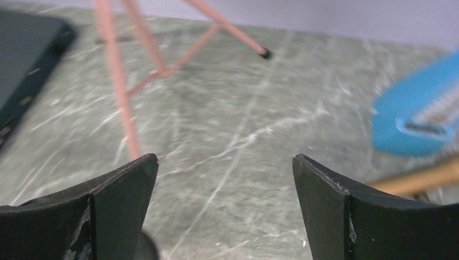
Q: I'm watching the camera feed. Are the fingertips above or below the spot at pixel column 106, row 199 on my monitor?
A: above
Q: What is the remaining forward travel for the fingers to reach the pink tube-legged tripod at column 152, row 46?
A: ~0.258 m
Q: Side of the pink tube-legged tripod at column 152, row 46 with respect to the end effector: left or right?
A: left
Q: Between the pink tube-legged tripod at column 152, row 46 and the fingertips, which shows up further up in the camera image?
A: the pink tube-legged tripod at column 152, row 46
